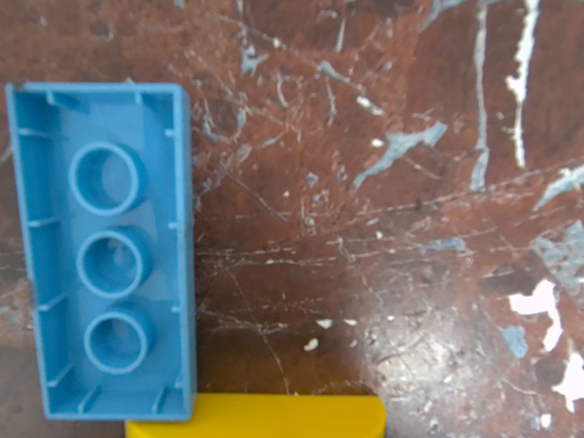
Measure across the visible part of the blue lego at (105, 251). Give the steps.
Physical size: about 3.3 cm
Endpoints: (25, 253), (192, 249)
Size in the image = sqrt((192 - 25)^2 + (253 - 249)^2) = 167 px
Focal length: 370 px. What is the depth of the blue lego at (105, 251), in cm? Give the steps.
Depth = focal length * physical size / size in the image = 370 * 3.3 / 167 = 7.3 cm
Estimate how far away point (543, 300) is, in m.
0.087
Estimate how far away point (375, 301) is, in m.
0.088
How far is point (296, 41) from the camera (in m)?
0.076
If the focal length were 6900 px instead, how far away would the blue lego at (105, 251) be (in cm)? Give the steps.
Depth = focal length * physical size / size in the image = 6900 * 3.3 / 167 = 136.3 cm
